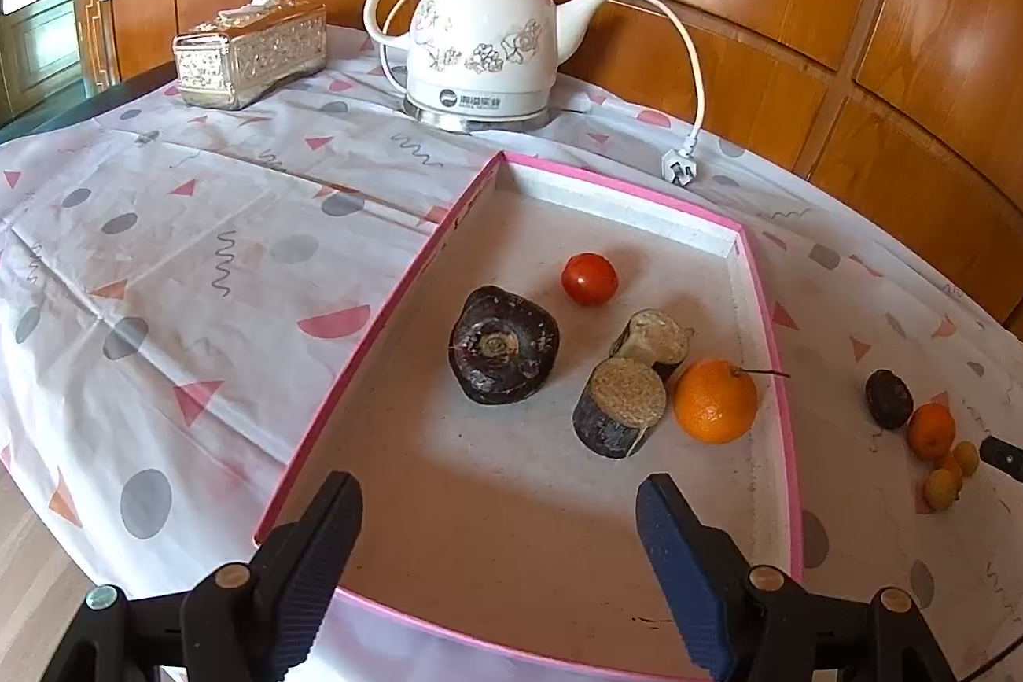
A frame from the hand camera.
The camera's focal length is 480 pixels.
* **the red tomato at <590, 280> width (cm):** 3
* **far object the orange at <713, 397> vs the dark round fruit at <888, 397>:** dark round fruit
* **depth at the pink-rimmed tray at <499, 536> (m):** 0.17
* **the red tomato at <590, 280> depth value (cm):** 25
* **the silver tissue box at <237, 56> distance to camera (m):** 0.39
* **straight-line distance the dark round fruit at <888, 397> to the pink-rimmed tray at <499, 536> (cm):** 27
